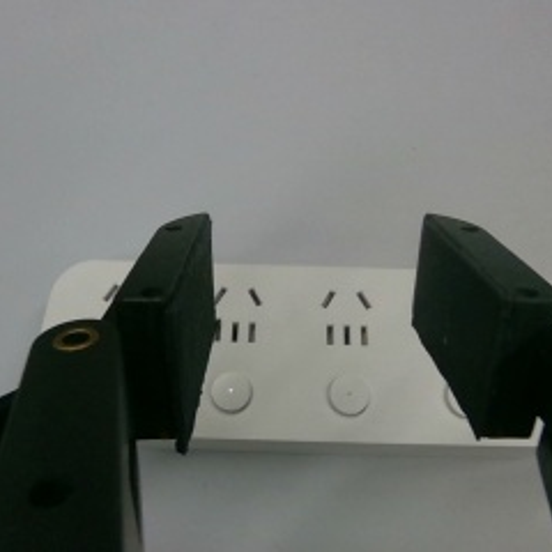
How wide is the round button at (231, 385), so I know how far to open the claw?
Approx. 0.014 m.
